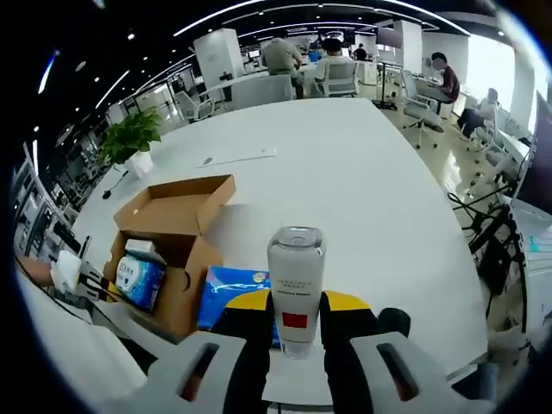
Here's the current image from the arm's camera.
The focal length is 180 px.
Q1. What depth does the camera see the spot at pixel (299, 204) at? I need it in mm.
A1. 387 mm.

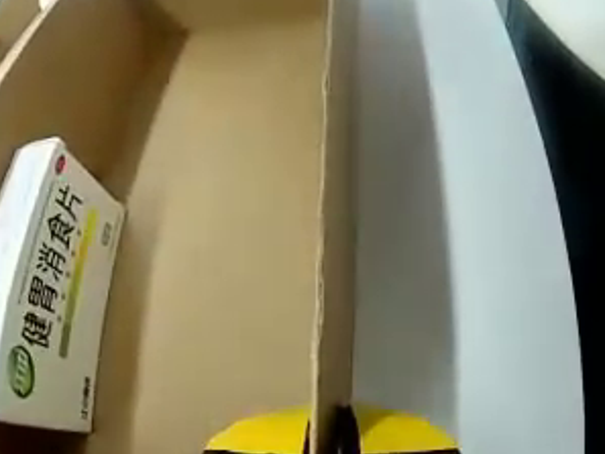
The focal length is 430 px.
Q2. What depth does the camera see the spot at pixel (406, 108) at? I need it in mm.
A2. 212 mm.

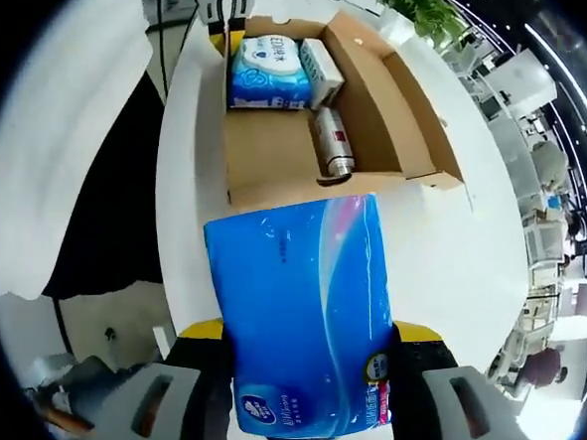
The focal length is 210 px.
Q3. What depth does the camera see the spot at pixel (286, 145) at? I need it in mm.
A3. 252 mm.

